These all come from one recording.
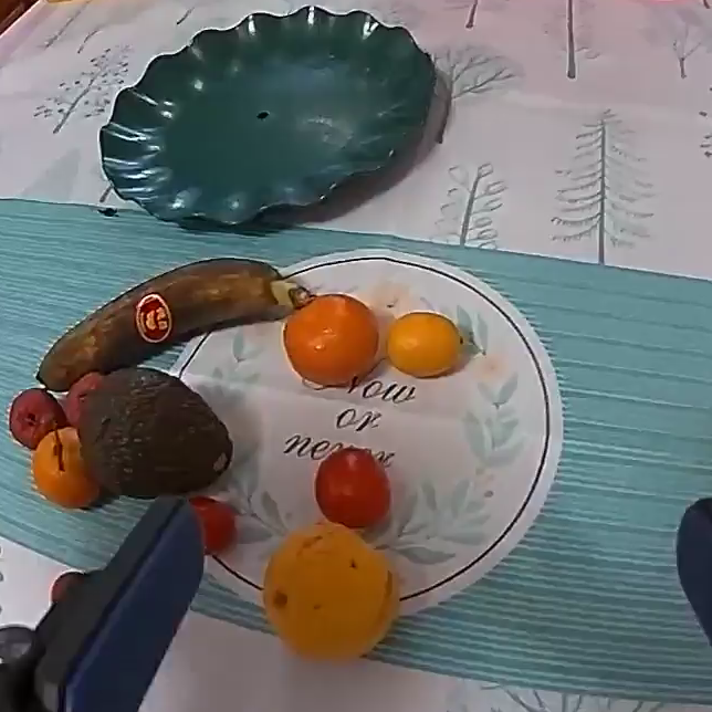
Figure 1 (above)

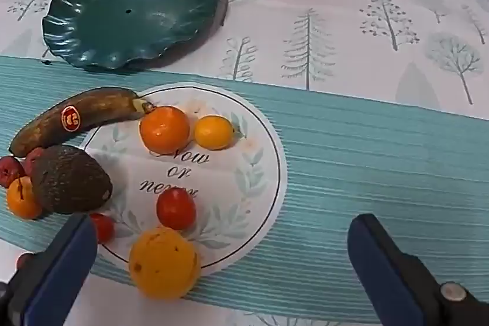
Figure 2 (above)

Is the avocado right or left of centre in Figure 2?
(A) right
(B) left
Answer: B
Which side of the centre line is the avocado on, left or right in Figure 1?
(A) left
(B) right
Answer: A
